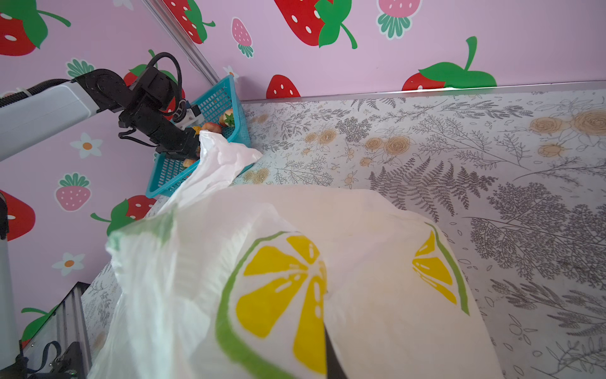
Is it the surface at (270, 183) or the surface at (87, 279) that's closer to the camera?
(A) the surface at (87, 279) (B) the surface at (270, 183)
B
Is the surface at (469, 226) at a shallower depth than the surface at (59, 321)?
(A) No (B) Yes
B
Give the 3D distance separating the surface at (270, 183) and the surface at (59, 321).
(A) 43.0 centimetres (B) 66.8 centimetres (C) 103.6 centimetres (D) 27.7 centimetres
B
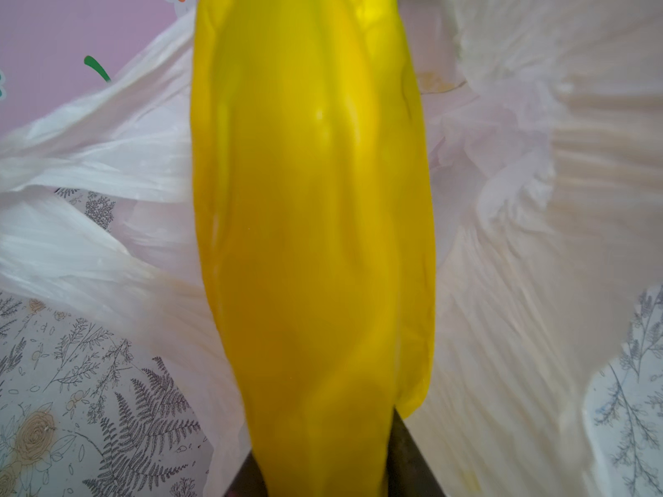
Is it the surface at (625, 468) or the surface at (86, 417) that's closer to the camera?
(A) the surface at (625, 468) (B) the surface at (86, 417)
A
Is the surface at (606, 360) at a shallower depth than the surface at (381, 435)?
(A) No (B) Yes
A
Give the 3D distance separating the surface at (172, 476) and the surface at (381, 435).
(A) 58.5 centimetres (B) 38.7 centimetres (C) 25.6 centimetres (D) 88.3 centimetres
C
